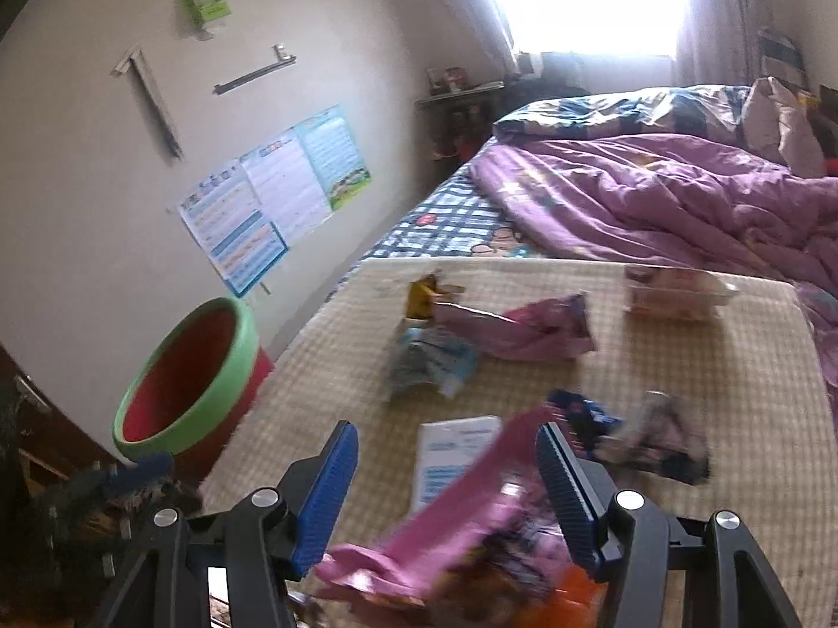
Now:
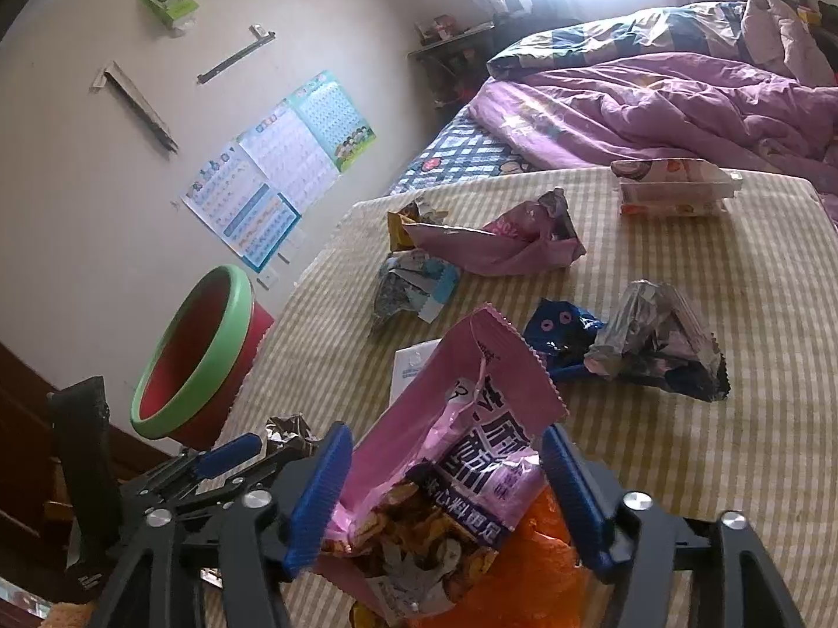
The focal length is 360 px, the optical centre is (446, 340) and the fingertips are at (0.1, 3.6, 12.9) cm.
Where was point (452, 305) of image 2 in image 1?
[469, 383]
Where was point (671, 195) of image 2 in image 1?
[674, 300]
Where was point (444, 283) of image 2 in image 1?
[465, 361]
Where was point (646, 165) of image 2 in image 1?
[655, 270]
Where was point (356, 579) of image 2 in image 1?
out of view
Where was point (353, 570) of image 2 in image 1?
[398, 621]
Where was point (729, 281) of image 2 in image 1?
[714, 381]
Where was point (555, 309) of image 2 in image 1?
[567, 398]
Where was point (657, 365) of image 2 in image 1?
[650, 454]
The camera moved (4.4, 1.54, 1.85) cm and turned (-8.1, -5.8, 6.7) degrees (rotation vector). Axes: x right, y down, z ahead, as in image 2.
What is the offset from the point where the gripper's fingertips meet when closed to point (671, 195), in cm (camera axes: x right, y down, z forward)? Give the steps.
Same point in image 1: (674, 300)
Lens distortion: too large to triangulate
Depth by eye ≈ 21.2 cm
Right of the camera ≈ 16.7 cm
Down from the camera ≈ -10.8 cm
From the fingertips = (right, down, depth) − fingertips = (16.7, -10.8, 21.2) − (0.1, 3.6, 12.9) = (16.6, -14.4, 8.3) cm
Would the fingertips close on that exact spot? no
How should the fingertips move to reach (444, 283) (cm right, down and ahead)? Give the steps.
Same point in image 1: (465, 361)
Lens distortion: small
Corrected for the turn = (465, 361) rotated by (8.1, 5.8, -6.7) degrees = (501, 305)
Disparity in x = 501 − 444 = 57 px
Pixels from centre = 501 − 446 = 55 px
Depth = (focal length × move right − pixels from centre × move ahead) / disparity = (360 × 4.4 − 55 × 1.85) / 57 = (1584 − 101.75) / 57 = 1482.25 / 57 = 26.0 cm
Right of the camera = (x − centre x) × depth / focal length = (444 − 446) × 26.0 / 360 = -0.1 cm
Down from the camera = (y − centre y) × depth / focal length = (283 − 340) × 26.0 / 360 = -4.1 cm
From the fingertips = (right, down, depth) − fingertips = (-0.1, -4.1, 26.0) − (0.1, 3.6, 12.9) = (-0.2, -7.7, 13.1) cm
Would the fingertips close on that exact spot? no
